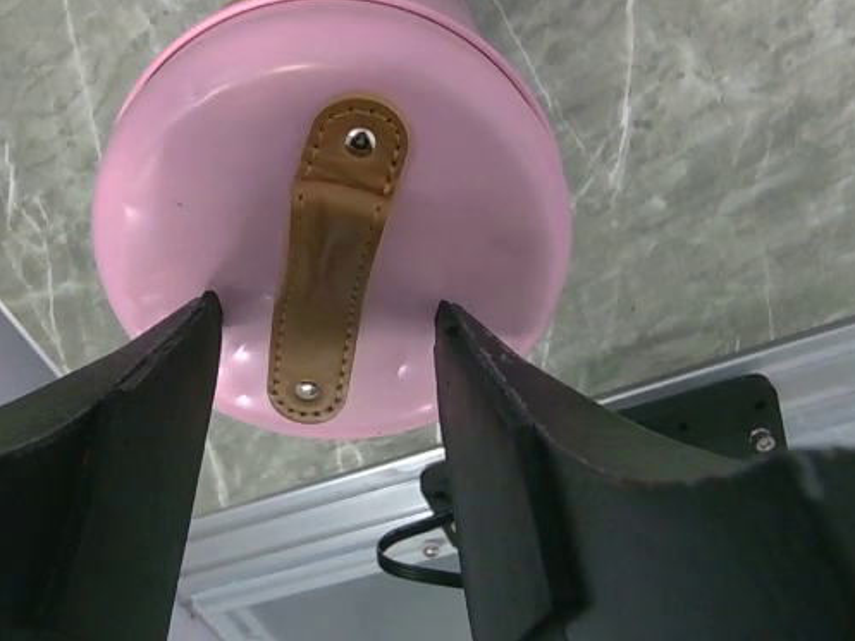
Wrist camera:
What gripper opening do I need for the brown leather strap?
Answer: I'd put it at 17 millimeters.
